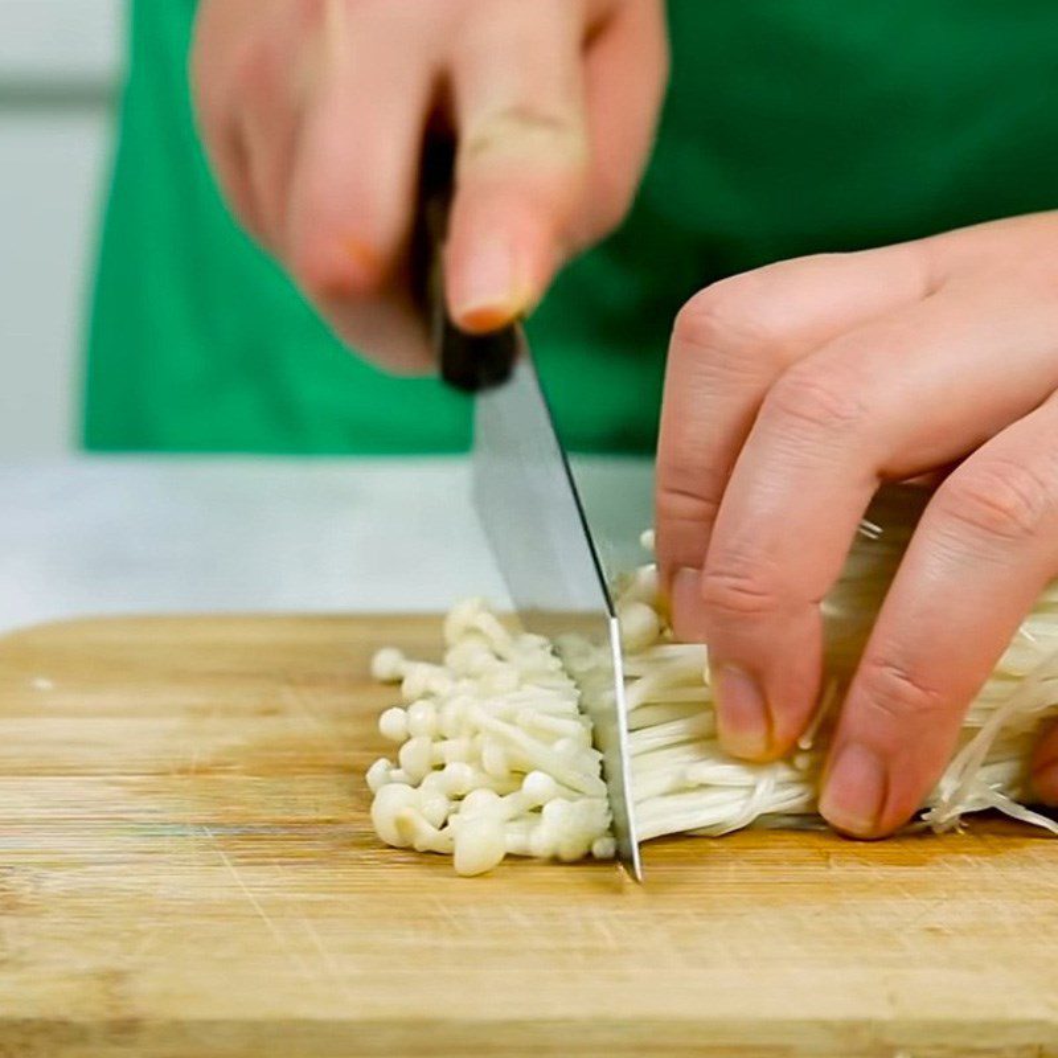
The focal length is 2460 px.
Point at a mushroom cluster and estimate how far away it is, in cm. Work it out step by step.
Position in the image: (489, 750)
Edge pixels: (445, 620), (537, 856)
Apparent size = sqrt((537 - 445)^2 + (856 - 620)^2) = 253 px
Physical size: about 4.6 cm
Depth = focal length * physical size / apparent size = 2460 * 4.6 / 253 = 44.7 cm
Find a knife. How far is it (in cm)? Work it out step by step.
Position in the image: (529, 503)
Edge pixels: (423, 159), (640, 878)
Apparent size = sqrt((640 - 423)^2 + (878 - 159)^2) = 751 px
Physical size: about 14.9 cm
Depth = focal length * physical size / apparent size = 2460 * 14.9 / 751 = 48.8 cm
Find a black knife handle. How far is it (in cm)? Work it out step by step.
Position in the image: (430, 284)
Edge pixels: (427, 142), (475, 390)
Apparent size = sqrt((475 - 427)^2 + (390 - 142)^2) = 253 px
Physical size: about 5.3 cm
Depth = focal length * physical size / apparent size = 2460 * 5.3 / 253 = 51.5 cm
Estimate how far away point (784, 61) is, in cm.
65.8
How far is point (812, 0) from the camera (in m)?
0.650
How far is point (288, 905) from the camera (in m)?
0.416
